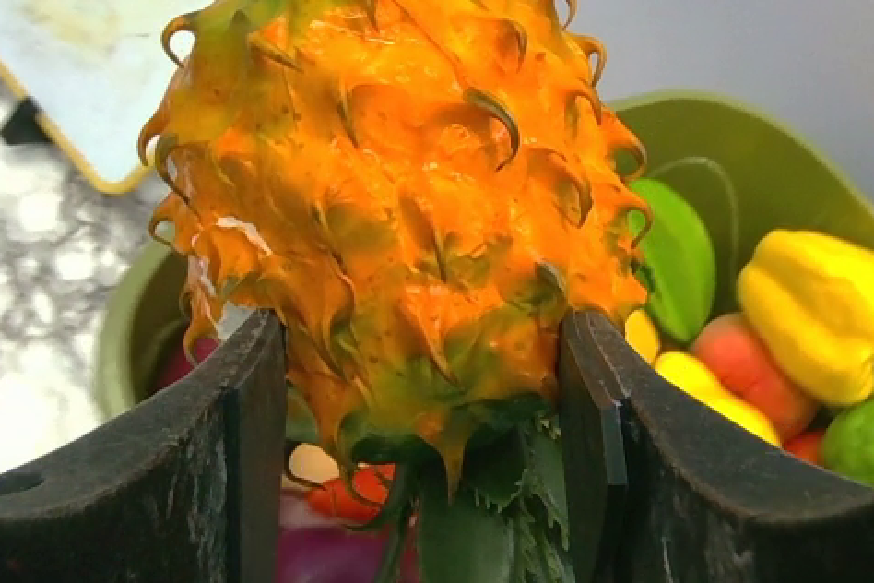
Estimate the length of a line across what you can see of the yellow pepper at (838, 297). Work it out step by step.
Actual span ≈ 7.5 cm
Edge pixels: (796, 382), (863, 248)
Apparent span = √((863 - 796)² + (382 - 248)²) = 150 px
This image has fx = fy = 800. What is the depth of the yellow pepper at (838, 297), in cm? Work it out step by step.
Distance from the camera = focal length × actual span / apparent span = 800 × 7.5 / 150 = 40.0 cm
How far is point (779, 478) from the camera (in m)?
0.071
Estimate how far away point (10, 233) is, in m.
0.454
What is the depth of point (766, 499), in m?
0.061
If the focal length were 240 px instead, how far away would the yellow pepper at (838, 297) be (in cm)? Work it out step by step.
Distance from the camera = focal length × actual span / apparent span = 240 × 7.5 / 150 = 12.0 cm
